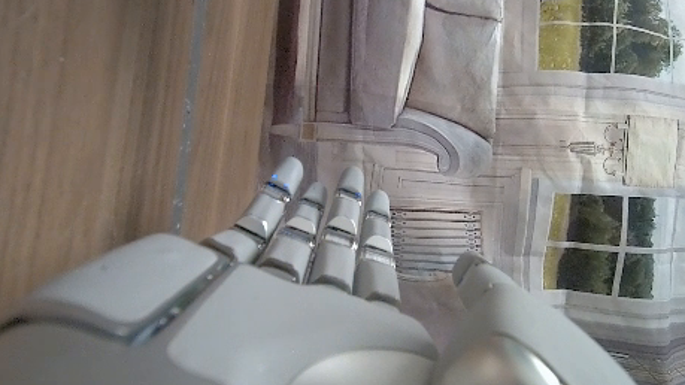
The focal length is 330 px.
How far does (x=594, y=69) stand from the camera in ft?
1.755

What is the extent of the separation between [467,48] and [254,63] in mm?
357

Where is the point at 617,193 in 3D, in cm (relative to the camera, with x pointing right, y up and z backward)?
(47.6, -0.1, -53.1)

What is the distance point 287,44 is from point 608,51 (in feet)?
1.757

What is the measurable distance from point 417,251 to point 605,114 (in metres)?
0.390

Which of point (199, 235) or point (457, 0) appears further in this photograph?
point (457, 0)

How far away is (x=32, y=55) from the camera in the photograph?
0.428 ft

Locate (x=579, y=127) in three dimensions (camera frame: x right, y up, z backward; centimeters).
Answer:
(40.7, 10.3, -53.5)

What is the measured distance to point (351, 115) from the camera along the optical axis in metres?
0.523

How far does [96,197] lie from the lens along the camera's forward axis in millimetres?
169

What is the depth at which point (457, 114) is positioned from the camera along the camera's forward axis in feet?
1.851

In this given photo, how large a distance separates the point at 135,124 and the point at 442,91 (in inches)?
18.85

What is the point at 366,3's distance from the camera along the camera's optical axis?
0.526 m

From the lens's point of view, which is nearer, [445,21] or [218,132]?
[218,132]

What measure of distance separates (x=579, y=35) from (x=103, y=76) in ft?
2.179

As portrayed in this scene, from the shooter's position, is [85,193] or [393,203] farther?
[393,203]

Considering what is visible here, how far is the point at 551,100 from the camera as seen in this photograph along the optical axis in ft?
1.768

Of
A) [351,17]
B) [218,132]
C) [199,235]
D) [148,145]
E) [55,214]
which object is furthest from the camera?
[351,17]

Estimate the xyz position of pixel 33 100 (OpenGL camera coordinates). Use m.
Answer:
(-0.110, 0.030, -0.132)

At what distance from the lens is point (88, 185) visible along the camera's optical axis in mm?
164

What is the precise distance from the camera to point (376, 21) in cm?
52.7

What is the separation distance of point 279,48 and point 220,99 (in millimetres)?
244

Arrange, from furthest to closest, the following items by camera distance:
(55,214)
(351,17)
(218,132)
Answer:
(351,17), (218,132), (55,214)
